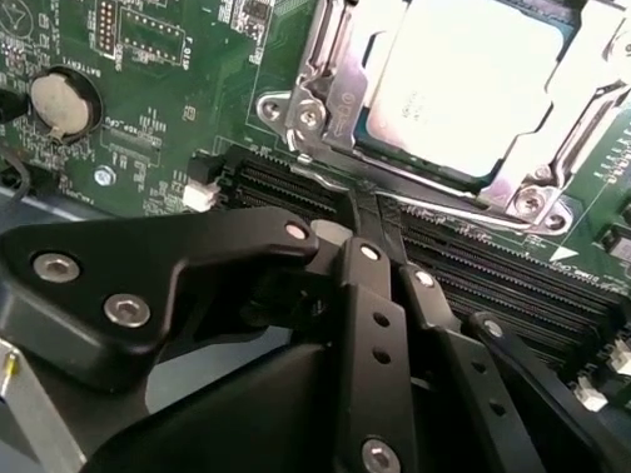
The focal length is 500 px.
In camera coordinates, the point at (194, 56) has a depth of 15 cm.
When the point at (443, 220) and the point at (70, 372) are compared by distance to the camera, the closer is the point at (70, 372).
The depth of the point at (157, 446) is 6 cm.
